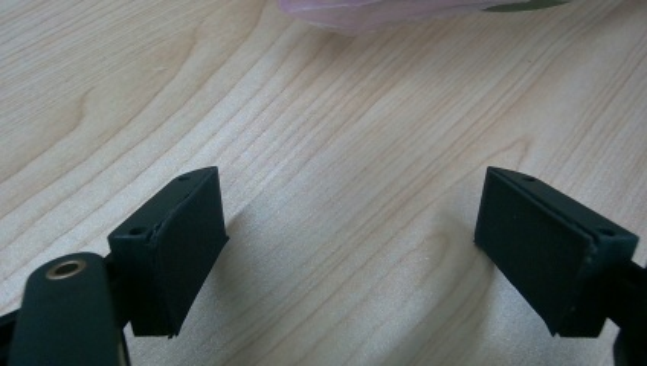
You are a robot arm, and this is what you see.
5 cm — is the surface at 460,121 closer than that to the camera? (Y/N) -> N
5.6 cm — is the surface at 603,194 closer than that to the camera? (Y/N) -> N
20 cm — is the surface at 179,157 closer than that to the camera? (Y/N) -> Y
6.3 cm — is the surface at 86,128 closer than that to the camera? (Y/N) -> N
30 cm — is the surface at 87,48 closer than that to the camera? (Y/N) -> Y
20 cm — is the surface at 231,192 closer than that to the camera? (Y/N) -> Y
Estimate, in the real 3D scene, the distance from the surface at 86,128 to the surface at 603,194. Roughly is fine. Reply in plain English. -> 18 cm or so.
